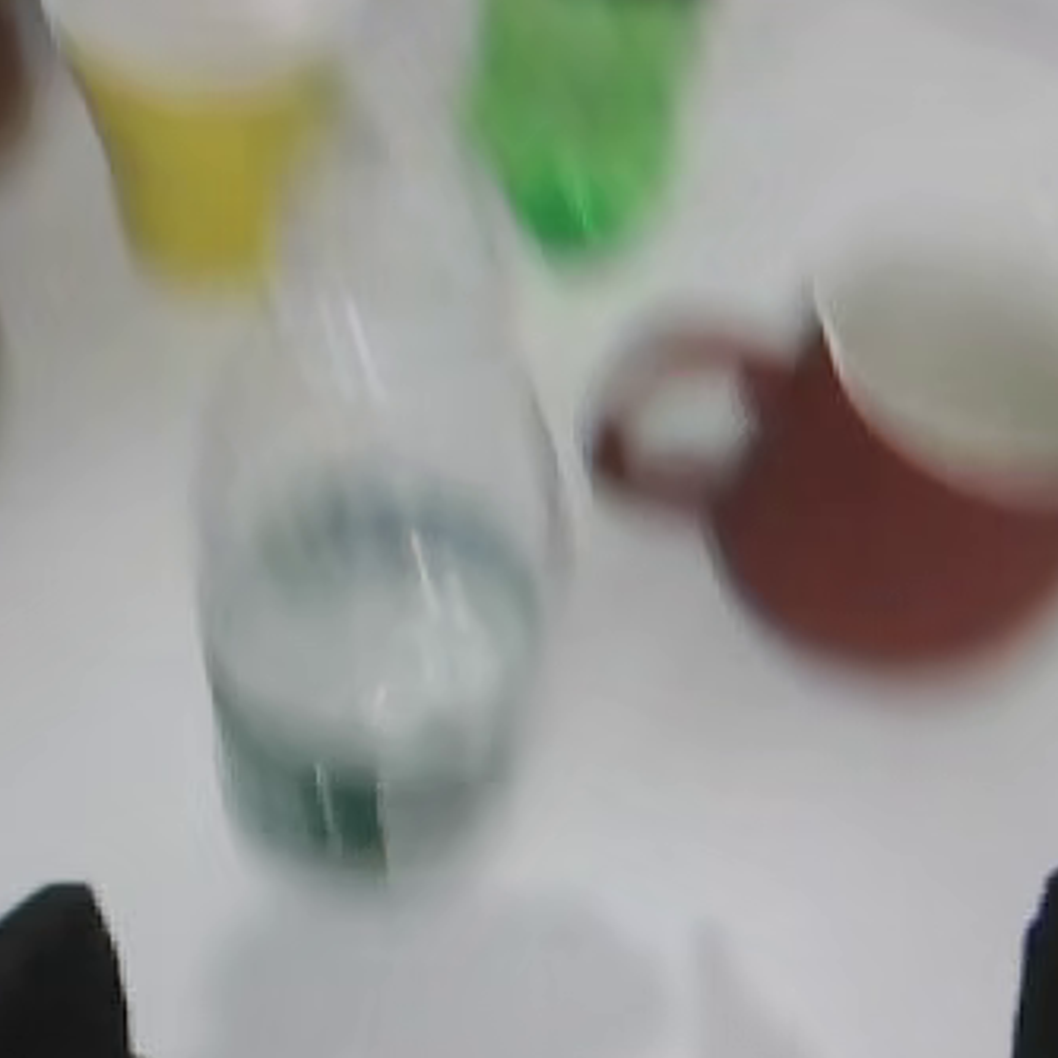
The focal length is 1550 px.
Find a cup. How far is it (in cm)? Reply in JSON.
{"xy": [932, 464], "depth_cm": 26.7}
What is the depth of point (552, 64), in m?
0.36
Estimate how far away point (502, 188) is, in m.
0.37
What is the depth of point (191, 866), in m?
0.29
